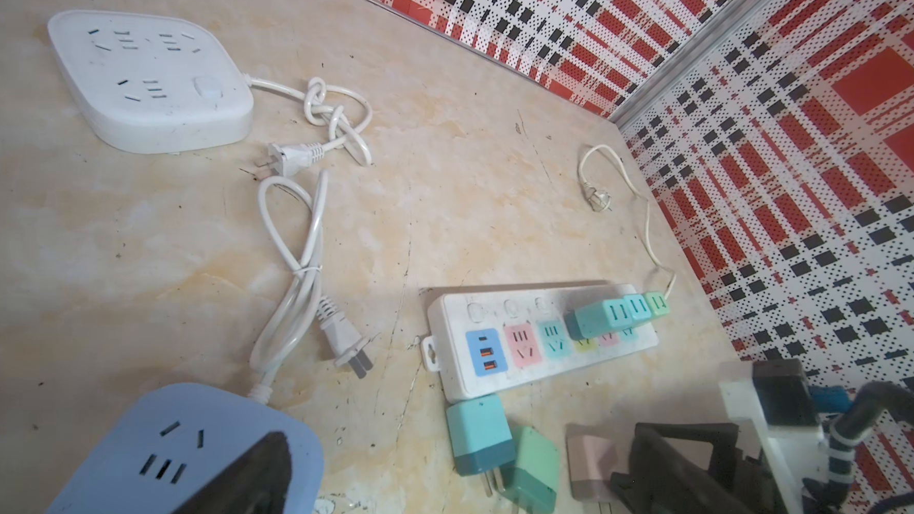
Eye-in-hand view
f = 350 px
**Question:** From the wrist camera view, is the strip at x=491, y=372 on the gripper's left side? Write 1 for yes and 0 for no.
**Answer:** 0

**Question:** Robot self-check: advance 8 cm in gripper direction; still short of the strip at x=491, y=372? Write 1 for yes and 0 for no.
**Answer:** 1

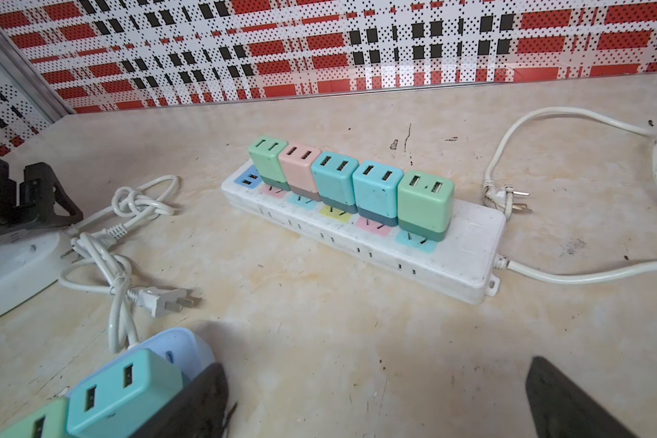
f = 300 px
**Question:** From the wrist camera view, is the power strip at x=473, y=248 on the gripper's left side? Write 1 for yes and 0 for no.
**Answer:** 0

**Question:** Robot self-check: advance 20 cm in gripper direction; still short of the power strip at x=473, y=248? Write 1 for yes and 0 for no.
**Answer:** 0

